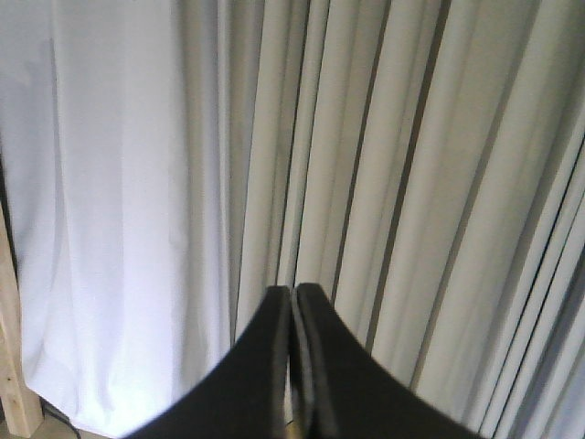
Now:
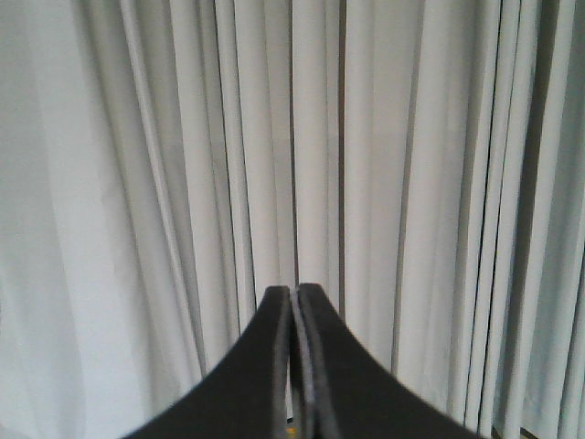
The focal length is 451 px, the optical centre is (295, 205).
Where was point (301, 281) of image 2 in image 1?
[341, 277]
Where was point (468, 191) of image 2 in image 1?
[533, 226]
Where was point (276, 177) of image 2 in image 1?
[337, 173]
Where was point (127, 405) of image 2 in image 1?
[158, 356]
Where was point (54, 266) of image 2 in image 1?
[114, 218]
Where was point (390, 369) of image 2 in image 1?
[410, 379]
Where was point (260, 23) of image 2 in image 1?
[355, 17]
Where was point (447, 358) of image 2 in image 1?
[470, 381]
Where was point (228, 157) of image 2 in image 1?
[295, 146]
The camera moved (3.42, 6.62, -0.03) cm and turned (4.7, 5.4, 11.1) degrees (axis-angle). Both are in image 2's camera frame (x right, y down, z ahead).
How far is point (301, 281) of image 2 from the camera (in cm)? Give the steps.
Same point in image 1: (341, 277)
Lens distortion: small
With the camera's turn undone = (341, 277) rotated by (-4.7, -5.4, -11.1) degrees = (316, 308)
Shift in y = 308 - 281 = 27 px
Pixels from centre = 308 - 205 = 103 px
Depth = (focal length * move down - pixels from centre * move ahead) / shift = (451 * 6.62 - 103 * (-0.03)) / 27 = (2985.62 - (-3.09)) / 27 = 2988.71 / 27 = 110.7 cm
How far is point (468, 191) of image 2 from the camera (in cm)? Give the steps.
Same point in image 1: (533, 226)
Lens distortion: small
With the camera's turn undone = (533, 226) rotated by (-4.7, -5.4, -11.1) degrees = (485, 221)
Shift in y = 221 - 191 = 30 px
Pixels from centre = 221 - 205 = 16 px
Depth = (focal length * move down - pixels from centre * move ahead) / shift = (451 * 6.62 - 16 * (-0.03)) / 30 = (2985.62 - (-0.48)) / 30 = 2986.1 / 30 = 99.5 cm
